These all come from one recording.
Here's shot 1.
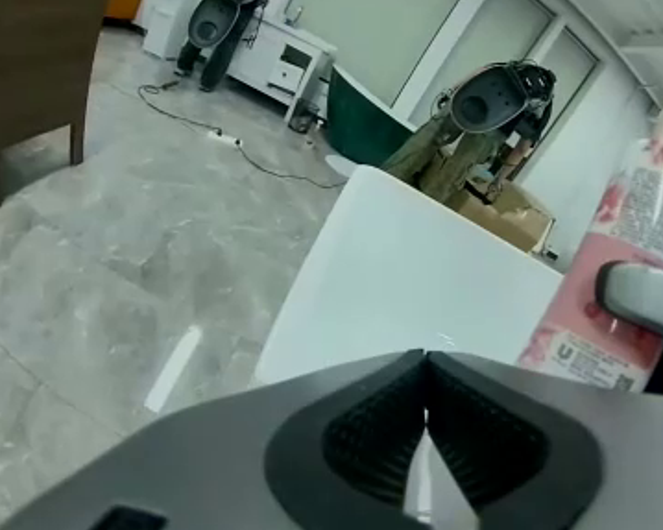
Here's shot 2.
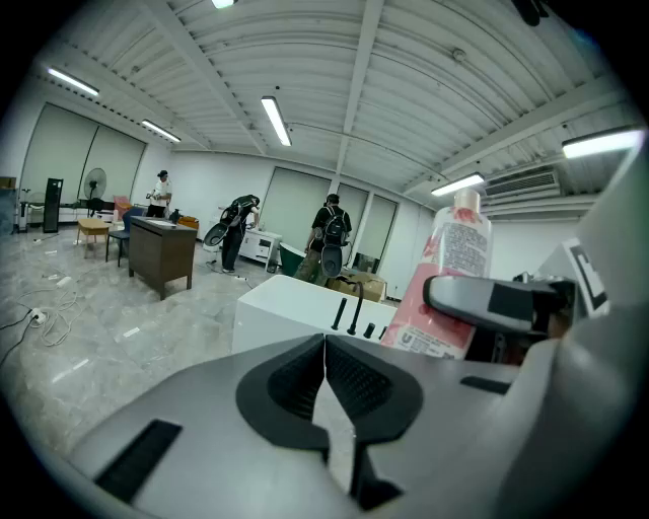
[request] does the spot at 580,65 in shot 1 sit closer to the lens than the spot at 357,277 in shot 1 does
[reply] No.
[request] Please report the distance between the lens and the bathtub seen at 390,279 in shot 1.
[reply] The bathtub seen at 390,279 in shot 1 sits about 0.47 m away.
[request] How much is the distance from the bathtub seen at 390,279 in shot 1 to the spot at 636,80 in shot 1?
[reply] Estimated: 4.47 m.
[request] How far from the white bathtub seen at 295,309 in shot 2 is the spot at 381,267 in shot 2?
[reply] Close to 3.51 m.
